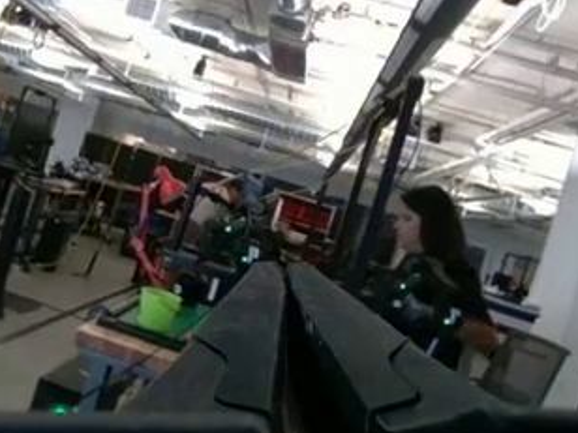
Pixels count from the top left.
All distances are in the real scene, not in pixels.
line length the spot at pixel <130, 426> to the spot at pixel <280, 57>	18.0 feet.
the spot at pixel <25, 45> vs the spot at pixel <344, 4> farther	The spot at pixel <25, 45>.
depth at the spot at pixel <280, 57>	17.5 feet.
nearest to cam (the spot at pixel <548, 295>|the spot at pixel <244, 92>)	The spot at pixel <548, 295>.
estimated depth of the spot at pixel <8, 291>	15.6 feet.
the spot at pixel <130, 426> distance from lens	0.1 feet.
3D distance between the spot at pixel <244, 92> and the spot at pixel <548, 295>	10.2 feet.
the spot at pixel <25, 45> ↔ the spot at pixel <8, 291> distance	7.8 feet.
